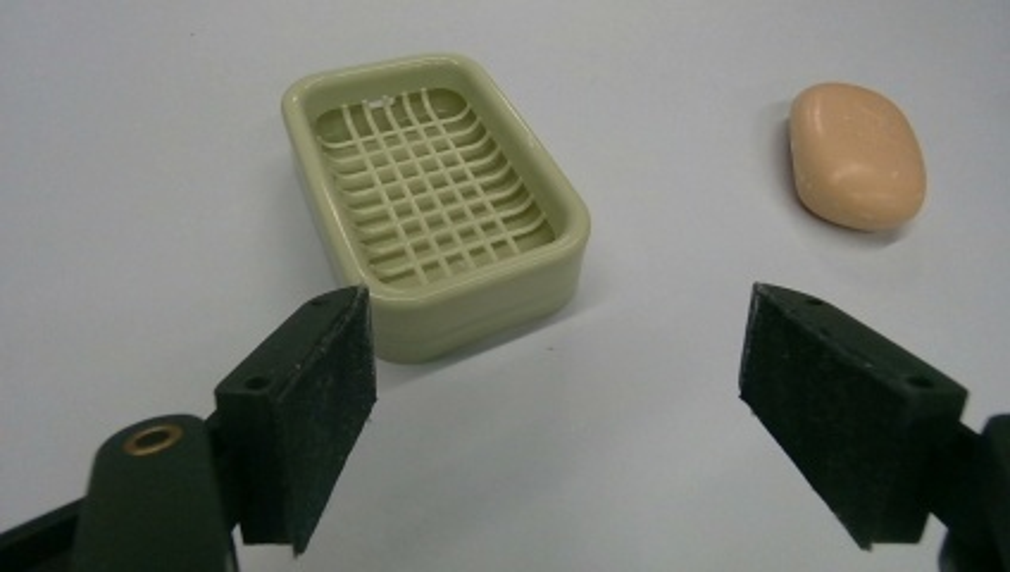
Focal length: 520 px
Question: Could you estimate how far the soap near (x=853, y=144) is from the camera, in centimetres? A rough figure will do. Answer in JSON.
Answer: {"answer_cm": 23}

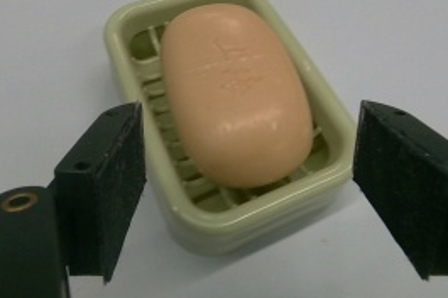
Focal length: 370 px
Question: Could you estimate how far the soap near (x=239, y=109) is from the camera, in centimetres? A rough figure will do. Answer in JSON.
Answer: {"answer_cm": 14}

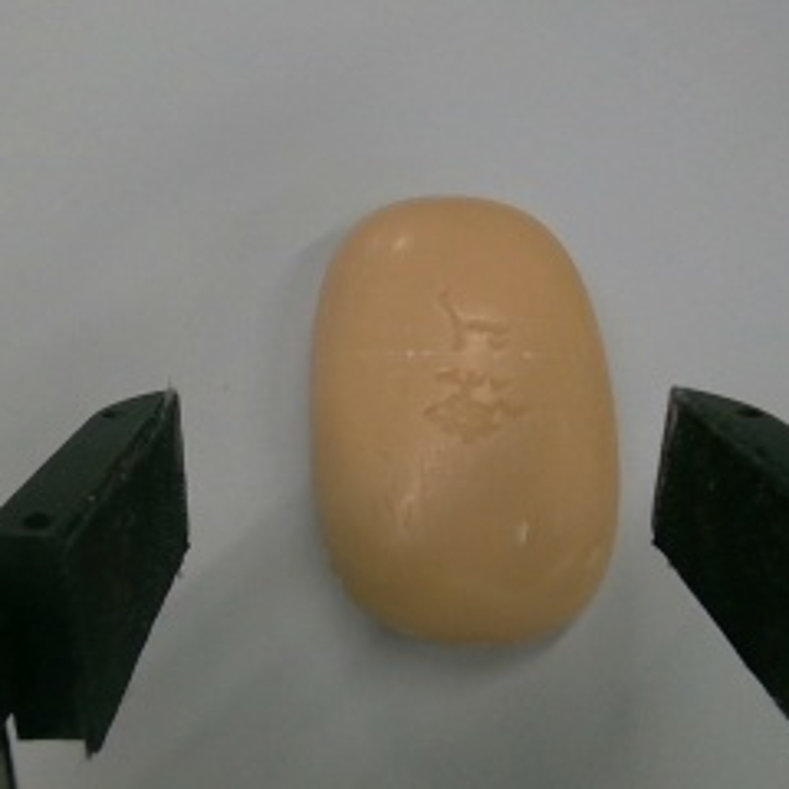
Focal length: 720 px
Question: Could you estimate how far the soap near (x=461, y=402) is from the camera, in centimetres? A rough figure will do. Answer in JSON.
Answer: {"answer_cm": 13}

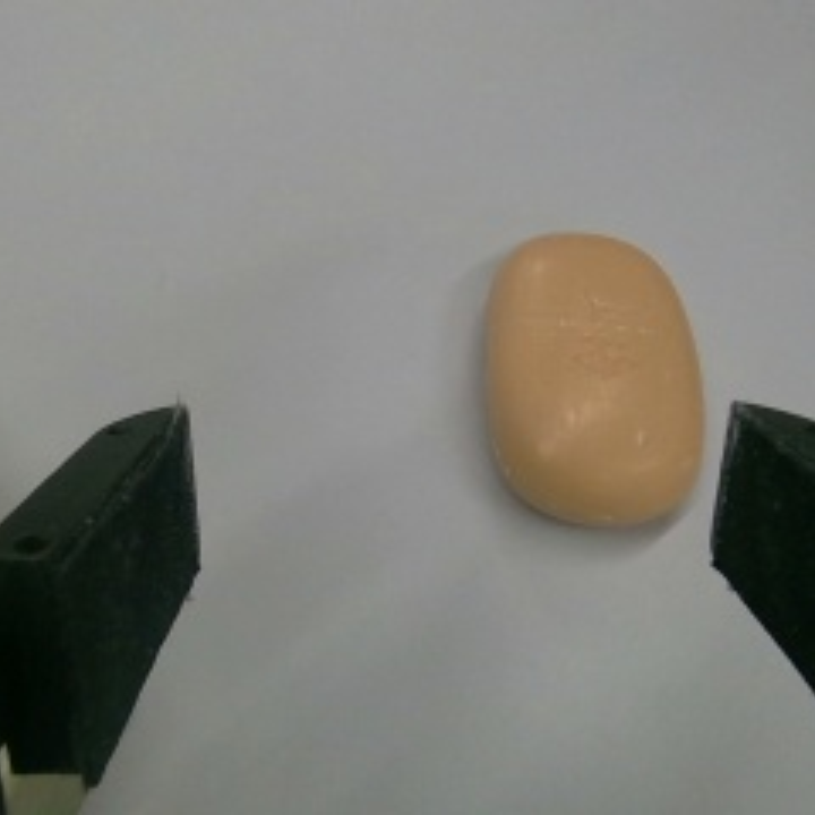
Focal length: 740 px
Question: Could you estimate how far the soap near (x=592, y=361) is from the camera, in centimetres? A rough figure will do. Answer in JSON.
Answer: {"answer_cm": 19}

